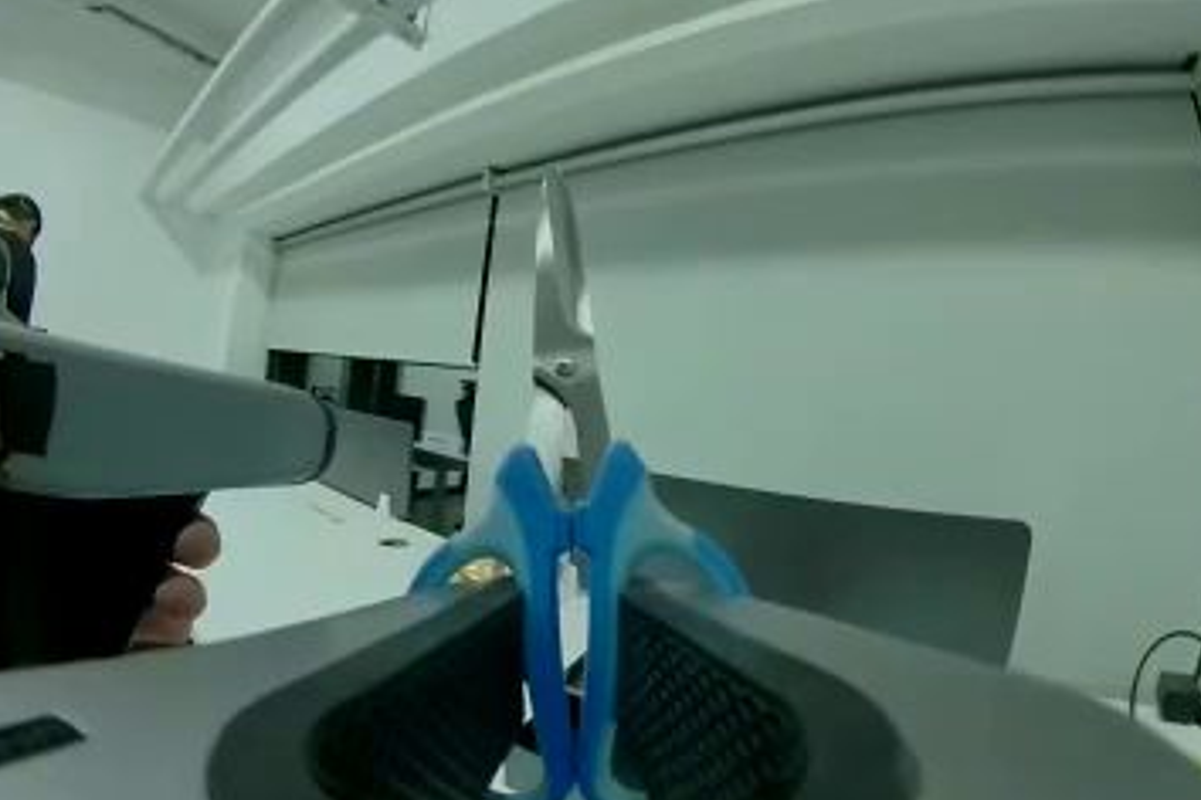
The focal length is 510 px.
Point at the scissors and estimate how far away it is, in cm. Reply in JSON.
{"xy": [534, 527], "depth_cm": 10.4}
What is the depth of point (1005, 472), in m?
0.735
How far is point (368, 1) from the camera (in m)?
1.063
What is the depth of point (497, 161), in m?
1.514
